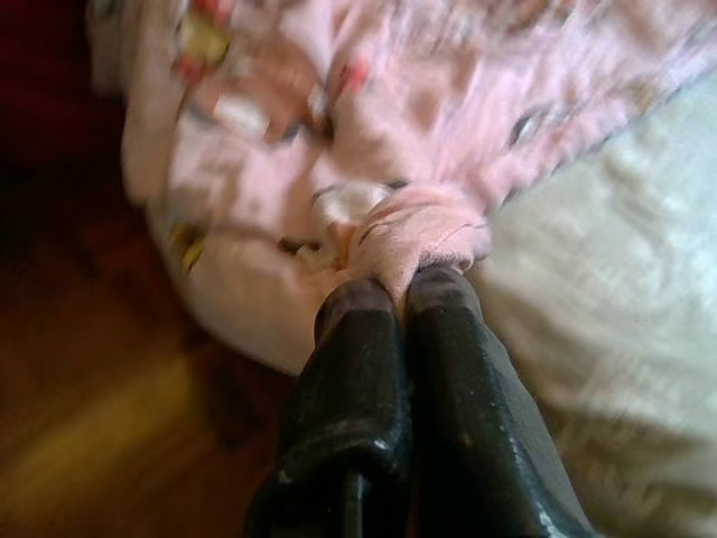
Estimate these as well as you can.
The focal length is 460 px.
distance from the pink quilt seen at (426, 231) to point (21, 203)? 1080 millimeters
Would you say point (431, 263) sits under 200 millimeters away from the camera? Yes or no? yes
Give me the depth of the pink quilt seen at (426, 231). 95 millimeters
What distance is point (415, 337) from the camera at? 67 millimeters
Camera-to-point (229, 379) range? 872 millimeters
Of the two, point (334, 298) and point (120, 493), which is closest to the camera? point (334, 298)
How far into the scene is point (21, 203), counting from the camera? 913 millimeters
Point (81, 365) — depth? 830 millimeters
